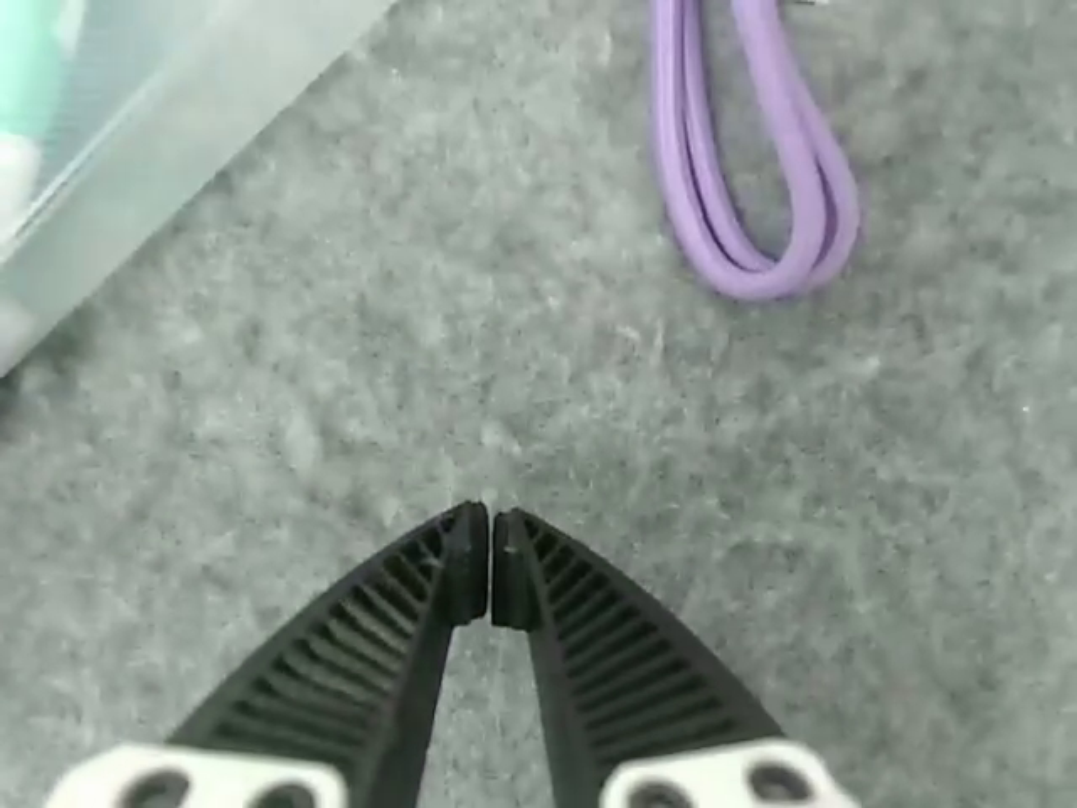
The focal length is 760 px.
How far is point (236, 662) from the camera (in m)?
0.133
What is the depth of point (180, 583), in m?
0.135
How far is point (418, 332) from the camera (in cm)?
13.8
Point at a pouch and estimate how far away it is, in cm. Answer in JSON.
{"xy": [167, 100], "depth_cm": 14.2}
